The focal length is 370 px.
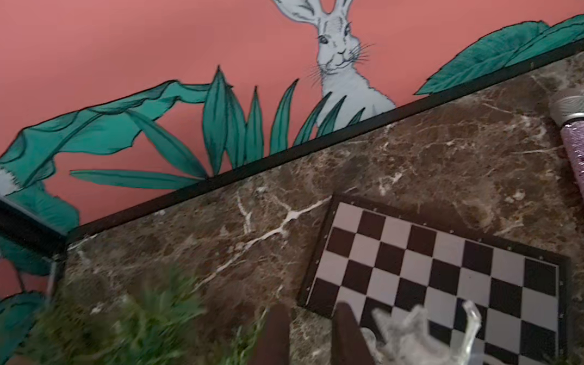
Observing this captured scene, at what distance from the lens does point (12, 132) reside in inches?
18.72

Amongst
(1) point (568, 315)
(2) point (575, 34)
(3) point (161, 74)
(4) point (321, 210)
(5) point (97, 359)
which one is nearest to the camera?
(5) point (97, 359)

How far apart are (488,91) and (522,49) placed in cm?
10.8

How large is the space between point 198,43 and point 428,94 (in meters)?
0.395

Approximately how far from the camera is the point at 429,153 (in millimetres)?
541

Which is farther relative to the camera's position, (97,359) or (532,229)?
(532,229)

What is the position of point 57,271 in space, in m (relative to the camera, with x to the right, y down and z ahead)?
(-0.391, 0.132, 0.666)

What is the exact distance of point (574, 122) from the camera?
46.3 cm

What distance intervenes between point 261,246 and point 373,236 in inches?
6.31

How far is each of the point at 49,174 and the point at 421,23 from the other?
22.54 inches

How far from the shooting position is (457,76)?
0.594 metres

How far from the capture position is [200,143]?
1.883ft

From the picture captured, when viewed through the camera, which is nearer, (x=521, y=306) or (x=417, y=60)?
(x=521, y=306)

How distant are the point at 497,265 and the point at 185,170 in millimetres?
461

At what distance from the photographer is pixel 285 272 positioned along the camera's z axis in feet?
1.696

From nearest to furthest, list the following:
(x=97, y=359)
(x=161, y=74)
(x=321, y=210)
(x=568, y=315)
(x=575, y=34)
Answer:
1. (x=97, y=359)
2. (x=568, y=315)
3. (x=161, y=74)
4. (x=321, y=210)
5. (x=575, y=34)

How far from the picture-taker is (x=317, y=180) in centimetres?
56.6

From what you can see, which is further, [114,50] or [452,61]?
[452,61]

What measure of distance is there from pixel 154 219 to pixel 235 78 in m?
0.258

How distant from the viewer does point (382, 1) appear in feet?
1.476

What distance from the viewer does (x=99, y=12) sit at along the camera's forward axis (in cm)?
38.1

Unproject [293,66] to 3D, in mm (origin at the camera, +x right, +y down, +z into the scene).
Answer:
(3, -156, 499)

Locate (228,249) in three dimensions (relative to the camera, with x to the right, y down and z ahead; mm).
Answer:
(-90, 84, 553)
